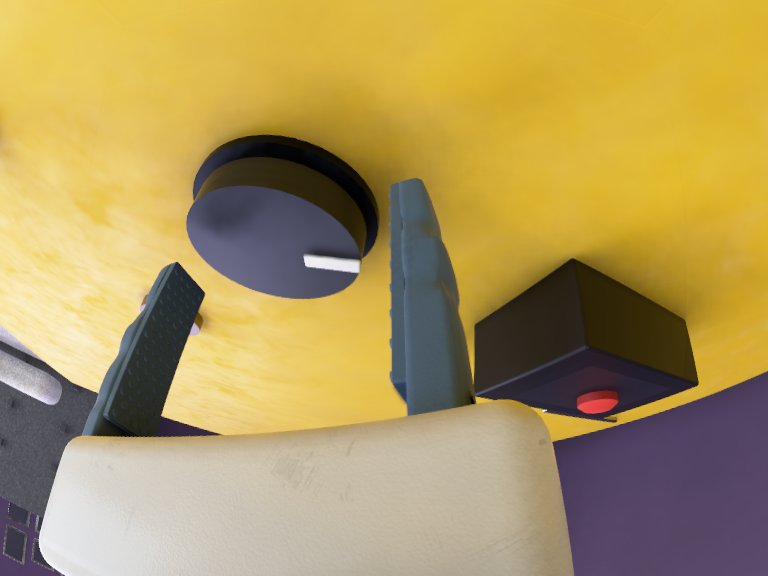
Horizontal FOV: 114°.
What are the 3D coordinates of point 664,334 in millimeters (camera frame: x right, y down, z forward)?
(169, 28, 189)

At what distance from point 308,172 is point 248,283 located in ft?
0.249

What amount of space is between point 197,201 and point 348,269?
0.069m

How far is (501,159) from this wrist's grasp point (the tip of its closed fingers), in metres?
0.044

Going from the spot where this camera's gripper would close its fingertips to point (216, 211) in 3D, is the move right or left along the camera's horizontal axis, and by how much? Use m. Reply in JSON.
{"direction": "left", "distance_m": 0.072}

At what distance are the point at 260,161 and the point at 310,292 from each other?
0.242ft

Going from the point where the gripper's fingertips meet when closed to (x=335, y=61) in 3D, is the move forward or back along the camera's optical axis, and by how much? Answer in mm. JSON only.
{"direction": "back", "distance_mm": 25}

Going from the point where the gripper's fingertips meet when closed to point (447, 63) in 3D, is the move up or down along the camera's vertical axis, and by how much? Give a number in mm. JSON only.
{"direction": "up", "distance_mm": 42}

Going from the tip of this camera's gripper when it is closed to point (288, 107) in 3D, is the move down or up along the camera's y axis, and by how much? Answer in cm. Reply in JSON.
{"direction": "up", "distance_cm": 3.7}

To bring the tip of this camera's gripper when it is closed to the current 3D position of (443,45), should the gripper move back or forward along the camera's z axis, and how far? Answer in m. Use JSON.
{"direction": "back", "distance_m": 0.034}

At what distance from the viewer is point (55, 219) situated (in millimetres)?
195

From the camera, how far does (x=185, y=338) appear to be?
0.146 m

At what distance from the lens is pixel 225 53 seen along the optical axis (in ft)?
0.348

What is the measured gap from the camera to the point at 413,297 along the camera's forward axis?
0.283ft

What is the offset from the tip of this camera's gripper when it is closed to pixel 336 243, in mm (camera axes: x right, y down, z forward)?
(-24, 10, 19)

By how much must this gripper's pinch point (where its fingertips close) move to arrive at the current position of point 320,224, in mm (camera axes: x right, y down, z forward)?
(-29, 4, 10)

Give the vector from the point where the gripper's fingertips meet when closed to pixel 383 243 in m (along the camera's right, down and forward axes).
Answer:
(-0.005, 0.006, 0.054)

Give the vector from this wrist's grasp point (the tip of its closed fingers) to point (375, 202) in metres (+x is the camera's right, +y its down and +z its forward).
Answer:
(-0.009, -0.009, 0.028)

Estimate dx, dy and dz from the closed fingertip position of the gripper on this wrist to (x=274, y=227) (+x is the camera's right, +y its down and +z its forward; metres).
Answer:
(-0.048, 0.004, 0.014)

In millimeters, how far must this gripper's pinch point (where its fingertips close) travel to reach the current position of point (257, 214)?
54
